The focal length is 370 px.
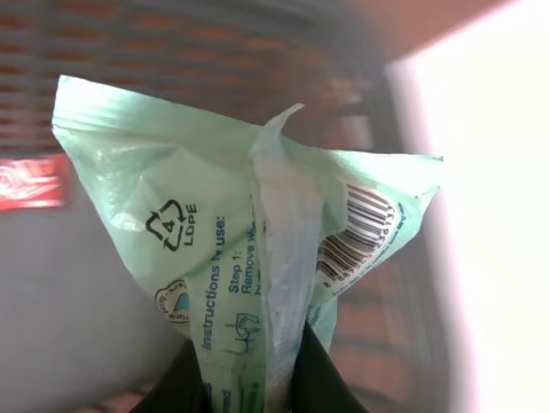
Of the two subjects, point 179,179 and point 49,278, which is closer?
point 179,179

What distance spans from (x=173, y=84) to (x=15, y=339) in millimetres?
249

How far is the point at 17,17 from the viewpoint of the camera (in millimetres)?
165

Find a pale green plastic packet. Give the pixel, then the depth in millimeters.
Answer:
(210,218), 79 millimeters

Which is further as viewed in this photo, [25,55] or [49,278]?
[49,278]

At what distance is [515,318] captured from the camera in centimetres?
45.1

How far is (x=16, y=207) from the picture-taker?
0.302 meters

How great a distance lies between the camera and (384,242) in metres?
0.094

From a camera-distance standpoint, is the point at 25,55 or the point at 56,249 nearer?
the point at 25,55

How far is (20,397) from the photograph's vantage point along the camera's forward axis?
28.9 centimetres

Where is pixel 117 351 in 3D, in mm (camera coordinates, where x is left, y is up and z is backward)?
(149, -137, -339)

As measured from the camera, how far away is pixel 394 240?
95 millimetres

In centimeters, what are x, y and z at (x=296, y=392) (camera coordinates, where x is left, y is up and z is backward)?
(-0.3, -3.0, -6.1)

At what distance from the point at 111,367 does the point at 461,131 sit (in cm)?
48.4

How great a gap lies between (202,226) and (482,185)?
1.566 ft

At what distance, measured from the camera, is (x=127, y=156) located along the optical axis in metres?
0.082

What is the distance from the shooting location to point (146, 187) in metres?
0.082

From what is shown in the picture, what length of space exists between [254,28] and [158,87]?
84mm
